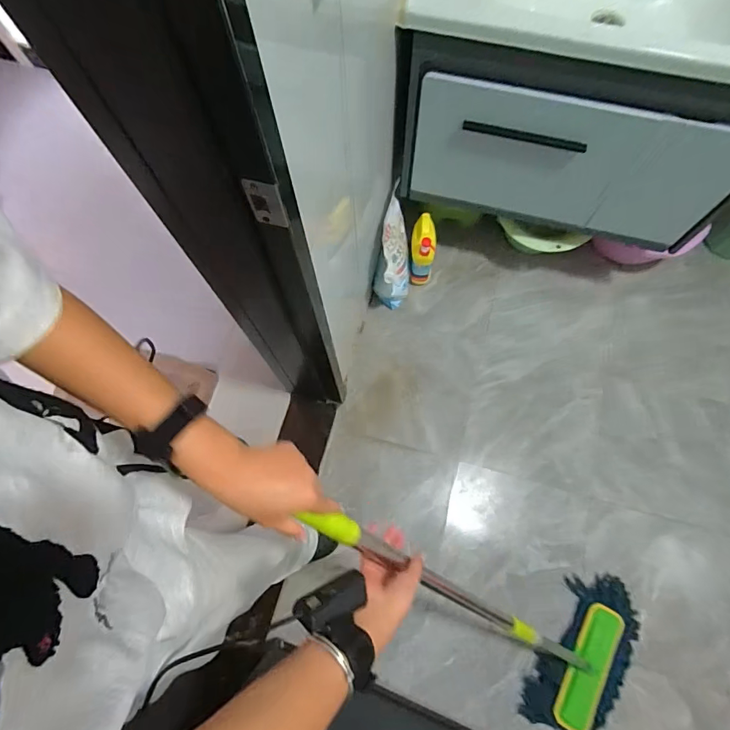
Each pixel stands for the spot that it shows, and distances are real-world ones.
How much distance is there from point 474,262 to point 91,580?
1.480m

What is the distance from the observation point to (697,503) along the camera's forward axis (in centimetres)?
136.8

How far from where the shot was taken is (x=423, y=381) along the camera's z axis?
143.7 cm

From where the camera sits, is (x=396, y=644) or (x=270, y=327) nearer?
(x=270, y=327)

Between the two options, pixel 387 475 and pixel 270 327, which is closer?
pixel 270 327

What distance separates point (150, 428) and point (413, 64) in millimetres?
899

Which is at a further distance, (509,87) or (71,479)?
(509,87)

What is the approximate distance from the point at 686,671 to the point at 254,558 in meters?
1.291

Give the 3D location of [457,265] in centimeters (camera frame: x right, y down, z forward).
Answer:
(32.6, -35.0, 153.7)

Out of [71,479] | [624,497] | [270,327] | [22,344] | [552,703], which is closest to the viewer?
[71,479]

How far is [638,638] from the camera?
123.3cm

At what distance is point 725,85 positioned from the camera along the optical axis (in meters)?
0.786

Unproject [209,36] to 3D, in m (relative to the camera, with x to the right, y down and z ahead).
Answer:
(-0.116, -0.245, 0.326)

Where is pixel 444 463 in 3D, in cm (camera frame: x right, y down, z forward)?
(24.9, 30.9, 136.7)

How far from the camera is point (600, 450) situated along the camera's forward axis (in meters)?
1.388

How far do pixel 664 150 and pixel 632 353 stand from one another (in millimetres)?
714

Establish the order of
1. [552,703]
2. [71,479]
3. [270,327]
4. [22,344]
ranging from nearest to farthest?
[71,479], [22,344], [270,327], [552,703]

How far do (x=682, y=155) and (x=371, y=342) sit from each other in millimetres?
925

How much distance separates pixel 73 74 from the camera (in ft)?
1.211

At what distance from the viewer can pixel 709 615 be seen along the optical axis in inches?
49.41

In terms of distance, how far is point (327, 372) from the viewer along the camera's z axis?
1.403m

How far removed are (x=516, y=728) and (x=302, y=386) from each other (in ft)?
3.698

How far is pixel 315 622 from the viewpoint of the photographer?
399 millimetres
